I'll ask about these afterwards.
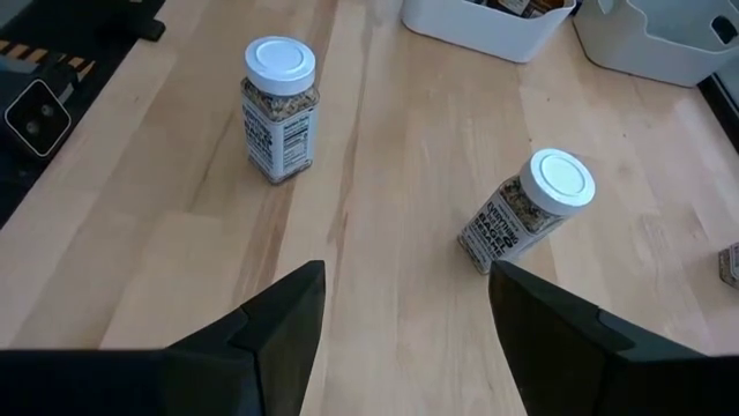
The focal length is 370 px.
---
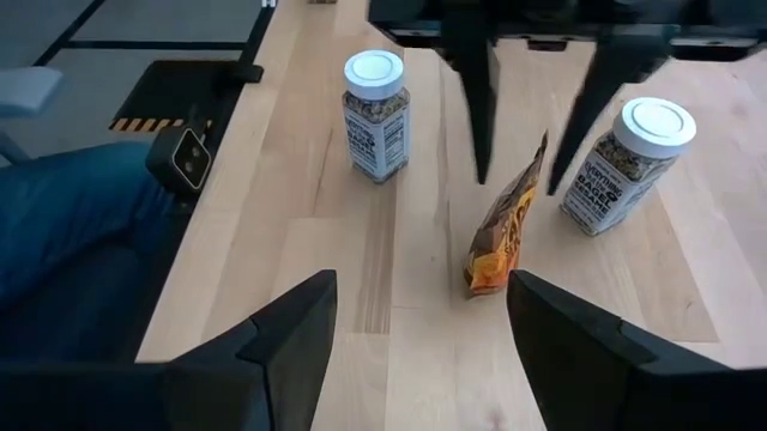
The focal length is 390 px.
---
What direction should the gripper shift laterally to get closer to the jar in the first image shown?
right
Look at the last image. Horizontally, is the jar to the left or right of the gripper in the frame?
right
